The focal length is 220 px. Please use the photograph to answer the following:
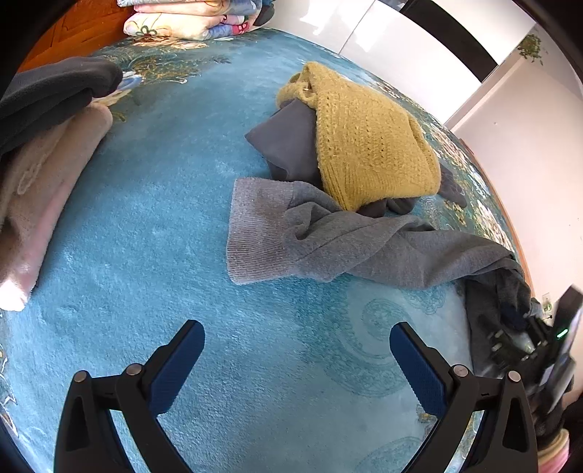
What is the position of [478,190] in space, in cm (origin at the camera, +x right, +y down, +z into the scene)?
(76.9, -26.8, 66.8)

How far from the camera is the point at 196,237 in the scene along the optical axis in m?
0.18

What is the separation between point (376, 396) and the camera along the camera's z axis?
6.69 inches

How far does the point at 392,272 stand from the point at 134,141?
34.0cm

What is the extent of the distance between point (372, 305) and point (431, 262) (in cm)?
11.2

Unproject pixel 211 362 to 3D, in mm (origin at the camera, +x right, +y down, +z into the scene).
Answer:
(-59, 77, 141)

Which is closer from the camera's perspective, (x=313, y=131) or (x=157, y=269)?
(x=157, y=269)

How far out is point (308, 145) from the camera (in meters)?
0.21

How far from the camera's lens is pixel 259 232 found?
0.564 feet

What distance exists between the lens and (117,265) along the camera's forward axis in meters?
0.14

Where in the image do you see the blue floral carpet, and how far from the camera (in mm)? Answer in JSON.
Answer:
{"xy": [164, 225], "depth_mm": 173}

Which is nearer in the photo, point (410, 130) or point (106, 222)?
point (106, 222)

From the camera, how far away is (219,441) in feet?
0.37

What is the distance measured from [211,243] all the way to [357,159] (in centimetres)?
17.5

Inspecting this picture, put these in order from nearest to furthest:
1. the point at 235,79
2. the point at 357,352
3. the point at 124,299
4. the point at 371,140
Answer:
1. the point at 124,299
2. the point at 357,352
3. the point at 371,140
4. the point at 235,79

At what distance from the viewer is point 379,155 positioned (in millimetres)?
239

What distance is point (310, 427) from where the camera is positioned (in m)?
0.14

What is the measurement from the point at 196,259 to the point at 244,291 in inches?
1.89

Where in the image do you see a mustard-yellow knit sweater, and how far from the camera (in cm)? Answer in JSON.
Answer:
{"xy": [368, 142], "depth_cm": 23.4}
